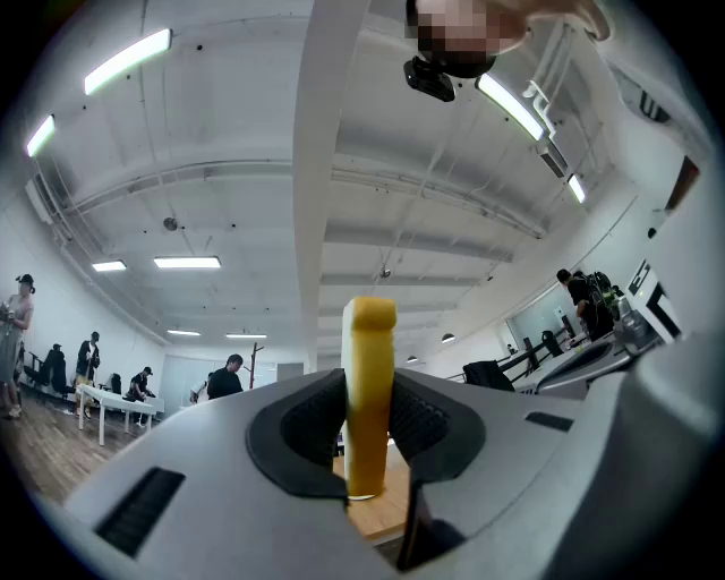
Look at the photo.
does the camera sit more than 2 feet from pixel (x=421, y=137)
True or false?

True.

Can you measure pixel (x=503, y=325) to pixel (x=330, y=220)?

25.3 feet.

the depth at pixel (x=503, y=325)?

19.5 feet.

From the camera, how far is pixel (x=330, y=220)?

9.3 feet.

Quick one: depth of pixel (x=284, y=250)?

10.5 feet.

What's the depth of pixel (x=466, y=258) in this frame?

14.5 feet.

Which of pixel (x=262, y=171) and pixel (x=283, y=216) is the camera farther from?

Pixel (x=283, y=216).

